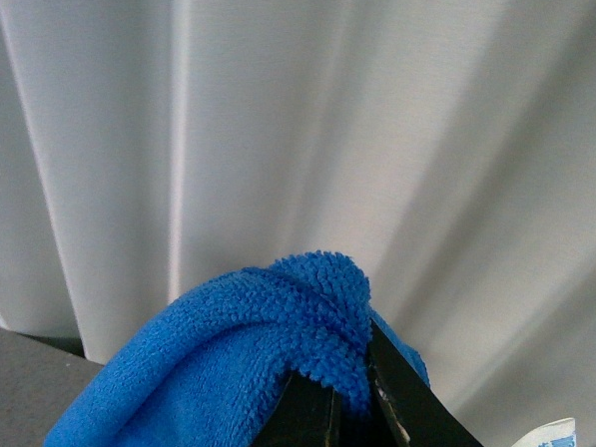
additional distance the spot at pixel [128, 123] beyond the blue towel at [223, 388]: 0.274 metres
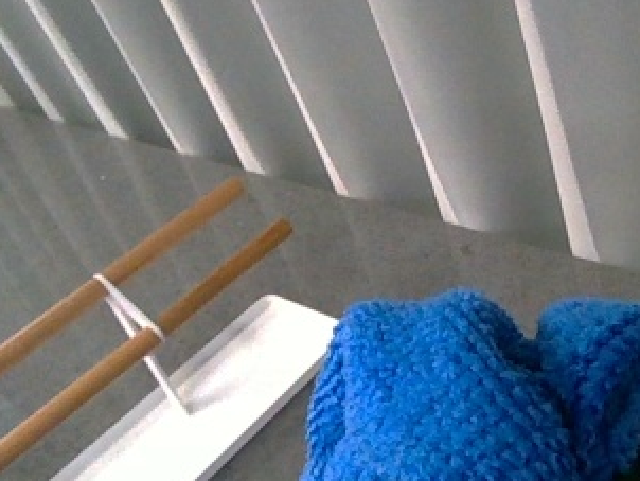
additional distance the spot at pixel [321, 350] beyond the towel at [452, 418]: 0.581 metres
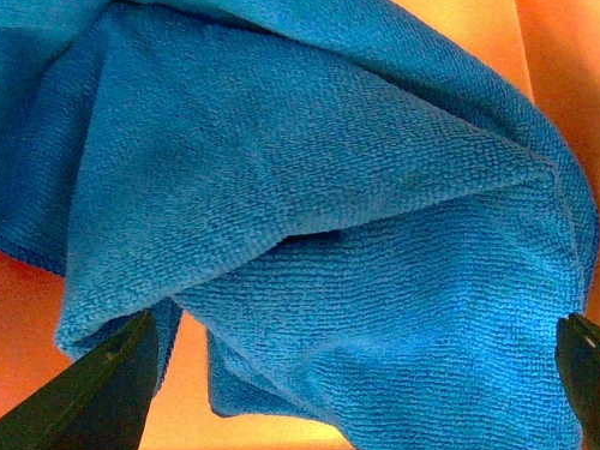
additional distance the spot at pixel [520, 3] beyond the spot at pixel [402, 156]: 0.068 metres
